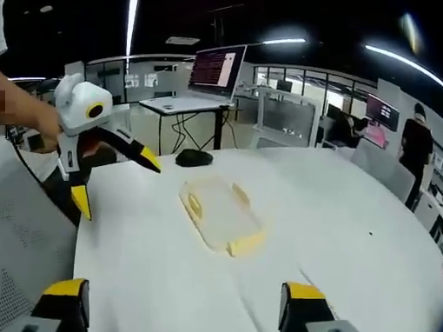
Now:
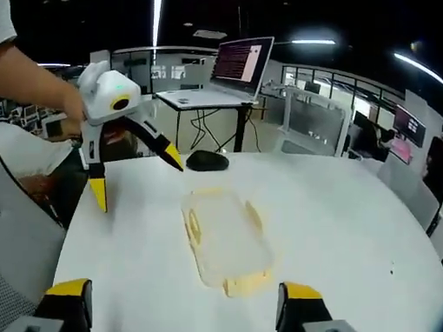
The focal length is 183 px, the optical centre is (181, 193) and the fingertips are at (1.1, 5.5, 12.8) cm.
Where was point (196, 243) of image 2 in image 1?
[198, 218]
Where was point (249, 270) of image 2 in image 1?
[244, 235]
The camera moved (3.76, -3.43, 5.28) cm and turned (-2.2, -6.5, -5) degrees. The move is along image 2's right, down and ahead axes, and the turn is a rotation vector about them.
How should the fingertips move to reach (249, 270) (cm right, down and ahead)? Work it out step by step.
In image 1: (244, 235)
Lens distortion: too large to triangulate
Estimated depth: about 21.5 cm
Right of the camera: about 8.9 cm
Down from the camera: about 10.1 cm
Offset = (right, down, depth) - fingertips = (8.9, 10.1, 21.5) - (1.1, 5.5, 12.8) = (7.8, 4.6, 8.7) cm
Is that point where the fingertips would close? no
